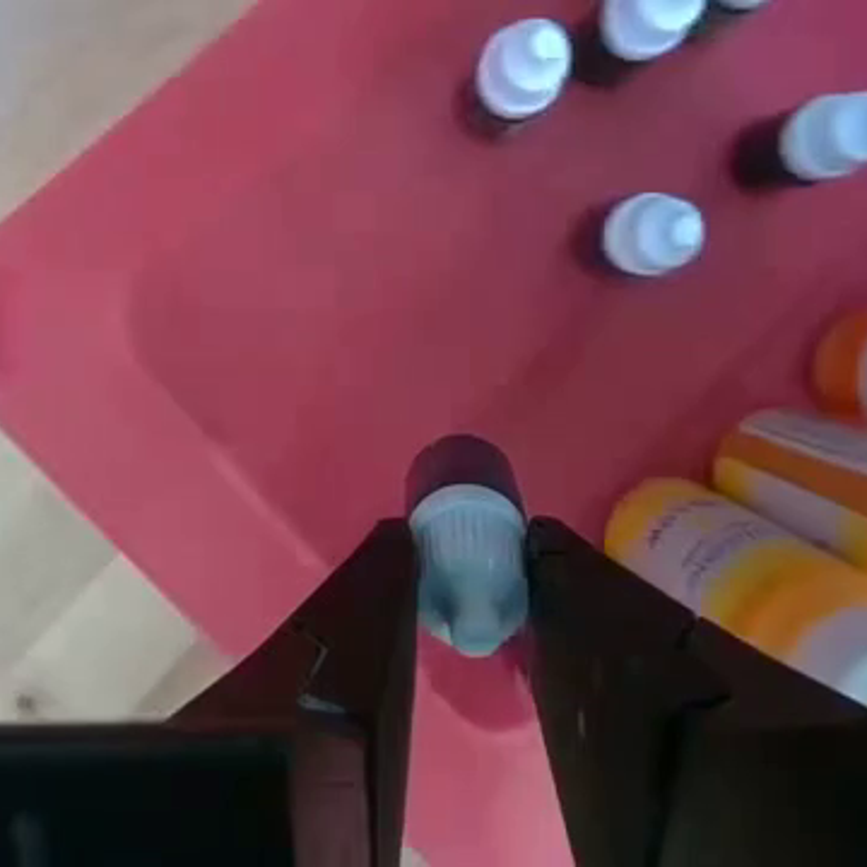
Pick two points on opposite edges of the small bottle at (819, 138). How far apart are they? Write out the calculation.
Physical span ≈ 1.7 cm
Opposite edges: (808, 103), (832, 177)
Span in the image = √((832 - 808)² + (177 - 103)²) = 78 px
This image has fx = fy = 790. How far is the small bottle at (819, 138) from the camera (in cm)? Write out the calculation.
Distance from the camera = focal length × physical span / span in the image = 790 × 1.7 / 78 = 17.2 cm
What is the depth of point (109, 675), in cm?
21.2
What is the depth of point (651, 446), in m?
0.22
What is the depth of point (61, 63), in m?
0.18
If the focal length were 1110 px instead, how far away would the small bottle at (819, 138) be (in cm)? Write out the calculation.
Distance from the camera = focal length × physical span / span in the image = 1110 × 1.7 / 78 = 24.2 cm
